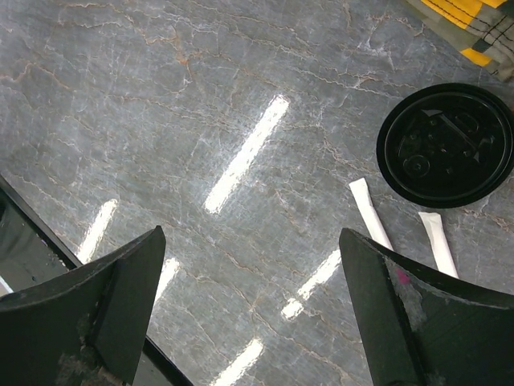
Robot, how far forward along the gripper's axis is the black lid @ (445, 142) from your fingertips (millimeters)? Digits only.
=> 103
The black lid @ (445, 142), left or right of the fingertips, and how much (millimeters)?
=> right by 148
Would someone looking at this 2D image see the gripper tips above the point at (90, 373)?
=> yes
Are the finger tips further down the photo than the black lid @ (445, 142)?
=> yes
